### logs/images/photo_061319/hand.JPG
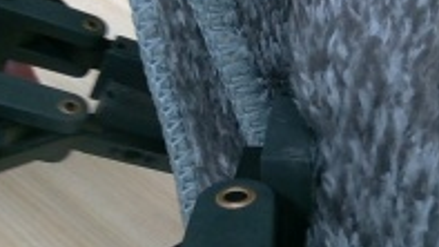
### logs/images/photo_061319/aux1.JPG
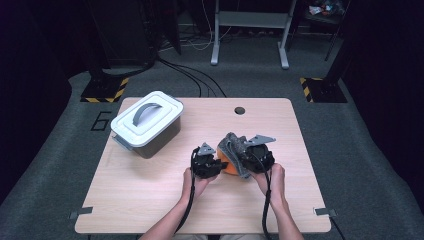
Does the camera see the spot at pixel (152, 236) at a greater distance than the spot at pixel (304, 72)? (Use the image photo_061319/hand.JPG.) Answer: yep
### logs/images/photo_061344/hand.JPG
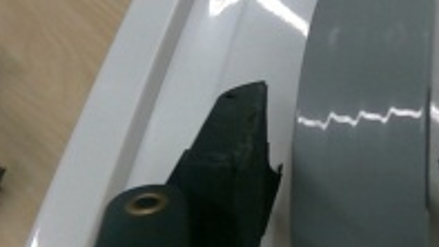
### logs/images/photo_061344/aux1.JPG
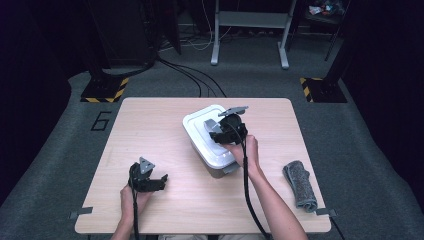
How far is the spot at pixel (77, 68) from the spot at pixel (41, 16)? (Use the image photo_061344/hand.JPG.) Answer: 56 mm
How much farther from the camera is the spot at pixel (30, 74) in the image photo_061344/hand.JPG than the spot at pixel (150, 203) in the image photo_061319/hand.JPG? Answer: 109 mm
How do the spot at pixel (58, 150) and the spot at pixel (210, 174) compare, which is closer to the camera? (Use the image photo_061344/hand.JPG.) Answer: the spot at pixel (210, 174)
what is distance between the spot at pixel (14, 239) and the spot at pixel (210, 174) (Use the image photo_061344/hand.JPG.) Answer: 238 mm
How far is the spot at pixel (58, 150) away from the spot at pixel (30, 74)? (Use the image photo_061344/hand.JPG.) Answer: 63 mm
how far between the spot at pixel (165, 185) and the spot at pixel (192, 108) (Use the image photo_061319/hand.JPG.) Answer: 125 mm
